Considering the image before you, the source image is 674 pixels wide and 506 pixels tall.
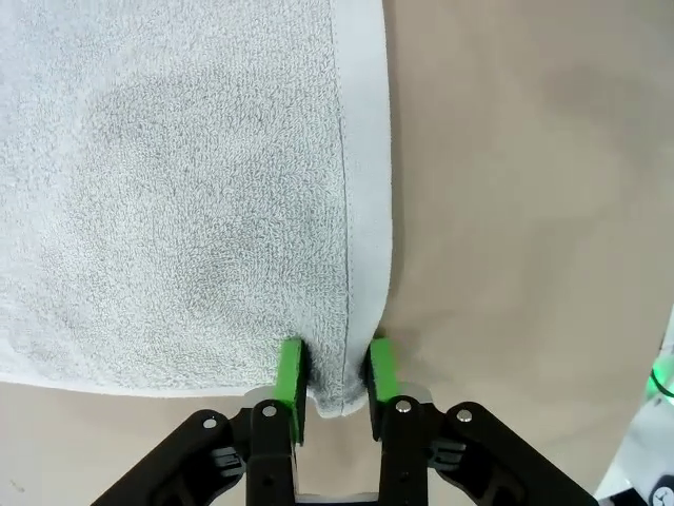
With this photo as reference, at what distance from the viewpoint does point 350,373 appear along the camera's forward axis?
157 millimetres

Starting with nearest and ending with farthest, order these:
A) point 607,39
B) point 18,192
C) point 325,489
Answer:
point 607,39
point 18,192
point 325,489

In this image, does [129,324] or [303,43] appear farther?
[129,324]

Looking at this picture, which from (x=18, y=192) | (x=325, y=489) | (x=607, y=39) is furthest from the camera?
(x=325, y=489)

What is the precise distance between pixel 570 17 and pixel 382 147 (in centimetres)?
10.1

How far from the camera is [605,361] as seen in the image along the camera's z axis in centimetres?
15.7

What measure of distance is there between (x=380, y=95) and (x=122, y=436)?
0.22 meters

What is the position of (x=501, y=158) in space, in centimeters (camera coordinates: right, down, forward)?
(6.3, -3.8, 13.2)

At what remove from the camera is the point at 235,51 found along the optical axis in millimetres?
123

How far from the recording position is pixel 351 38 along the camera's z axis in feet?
0.40

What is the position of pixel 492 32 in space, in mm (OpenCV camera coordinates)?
(59, -86, 118)

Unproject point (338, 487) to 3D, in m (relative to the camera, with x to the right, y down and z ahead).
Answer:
(0.001, 0.123, 0.182)

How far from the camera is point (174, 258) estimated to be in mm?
147

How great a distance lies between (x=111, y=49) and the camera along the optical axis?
12.1 cm

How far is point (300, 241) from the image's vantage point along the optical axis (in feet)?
0.47

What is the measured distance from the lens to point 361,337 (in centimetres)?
15.2

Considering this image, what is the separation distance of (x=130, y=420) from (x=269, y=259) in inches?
4.98

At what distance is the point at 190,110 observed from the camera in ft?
0.43

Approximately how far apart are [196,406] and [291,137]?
0.432ft

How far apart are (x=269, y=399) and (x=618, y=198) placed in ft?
0.53

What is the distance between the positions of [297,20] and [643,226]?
0.17m

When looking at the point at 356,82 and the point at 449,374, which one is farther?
the point at 449,374

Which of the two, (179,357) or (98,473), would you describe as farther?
(98,473)
